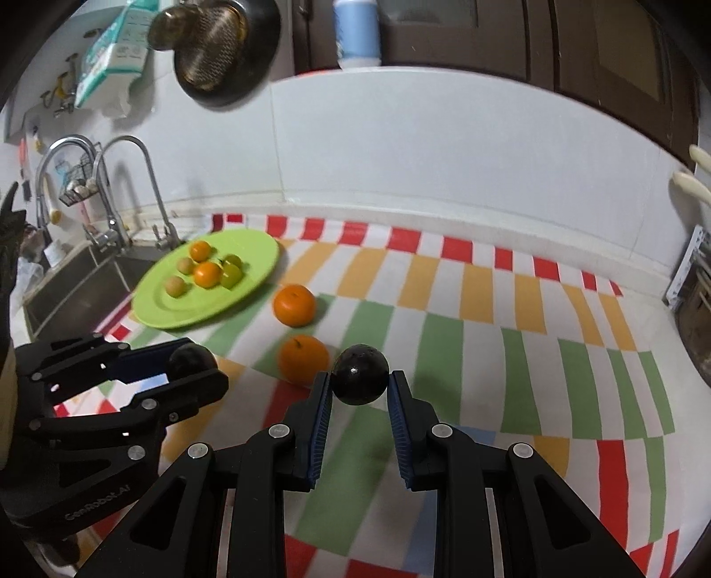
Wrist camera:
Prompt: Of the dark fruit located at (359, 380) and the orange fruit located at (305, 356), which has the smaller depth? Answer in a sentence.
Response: Out of the dark fruit located at (359, 380) and the orange fruit located at (305, 356), closest to the camera is the dark fruit.

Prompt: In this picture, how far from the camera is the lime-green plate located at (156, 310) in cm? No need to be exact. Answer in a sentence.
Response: The z-distance from the camera to the lime-green plate located at (156, 310) is 27 cm.

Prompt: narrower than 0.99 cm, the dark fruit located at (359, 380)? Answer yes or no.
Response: No.

